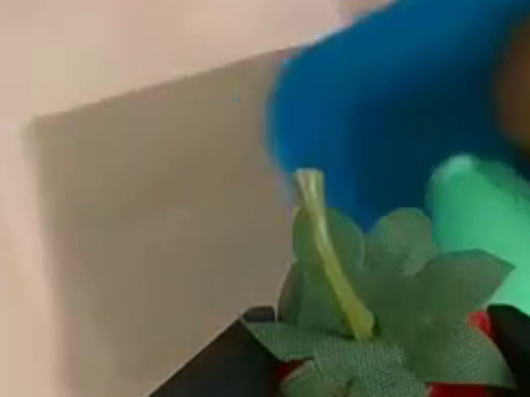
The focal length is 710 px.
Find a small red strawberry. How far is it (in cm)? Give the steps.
Pixel: (380, 343)
Edges: (279, 302), (497, 385)
Span in pixels = sqrt((497 - 279)^2 + (385 - 302)^2) = 233 px
Actual span: about 3.2 cm
Distance from the camera = focal length * actual span / span in pixels = 710 * 3.2 / 233 = 9.8 cm
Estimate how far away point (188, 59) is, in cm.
26.8
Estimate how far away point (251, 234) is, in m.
0.26
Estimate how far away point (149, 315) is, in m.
0.27
